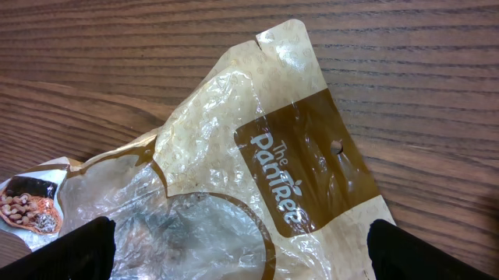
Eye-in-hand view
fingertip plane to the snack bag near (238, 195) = 52 millimetres
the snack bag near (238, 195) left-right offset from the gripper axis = 6 millimetres left
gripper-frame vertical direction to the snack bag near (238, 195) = down
